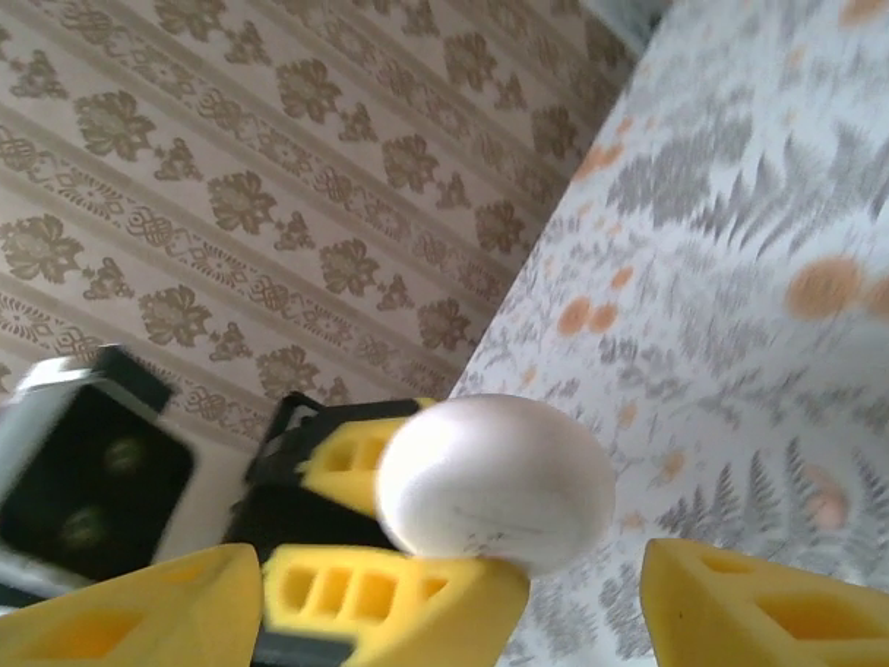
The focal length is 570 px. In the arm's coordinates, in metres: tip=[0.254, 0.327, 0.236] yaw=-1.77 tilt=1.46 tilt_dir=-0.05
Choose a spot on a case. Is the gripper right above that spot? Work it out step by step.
Case: pixel (494, 487)
Going straight down, the gripper lands: below the picture
Offset right in the picture ≈ 0.008 m
Offset up in the picture ≈ 0.013 m
Picture right, in the arm's axes = (cos(yaw), sin(yaw)) = (cos(-1.77), sin(-1.77)) = (-0.198, -0.980)
Picture up, in the arm's axes = (-sin(yaw), cos(yaw)) = (0.980, -0.198)
Move = offset right * picture right + offset up * picture up = 0.008 * (-0.198, -0.980) + 0.013 * (0.980, -0.198) = (0.011, -0.010) m
New position = tip + move = (0.254, 0.327) + (0.011, -0.010) = (0.265, 0.317) m
Distance to move = sqrt(0.011^2 + (-0.010)^2) = 0.015 m
Lined up (within 0.02 m)? 0.015 < 0.02, so yes
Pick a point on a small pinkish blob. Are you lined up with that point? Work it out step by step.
Small pinkish blob: pixel (823, 506)
Going straight down, the gripper lands: below the picture
Offset right in the picture ≈ 0.000 m
Offset up in the picture ≈ 0.115 m
Picture right, in the arm's axes = (cos(yaw), sin(yaw)) = (cos(-1.77), sin(-1.77)) = (-0.198, -0.980)
Picture up, in the arm's axes = (-sin(yaw), cos(yaw)) = (0.980, -0.198)
Move = offset right * picture right + offset up * picture up = 0.000 * (-0.198, -0.980) + 0.115 * (0.980, -0.198) = (0.113, -0.023) m
New position = tip + move = (0.254, 0.327) + (0.113, -0.023) = (0.367, 0.304) m
Distance to move = sqrt(0.113^2 + (-0.023)^2) = 0.115 m
Lined up (within 0.02 m)? 0.115 >= 0.02, so no
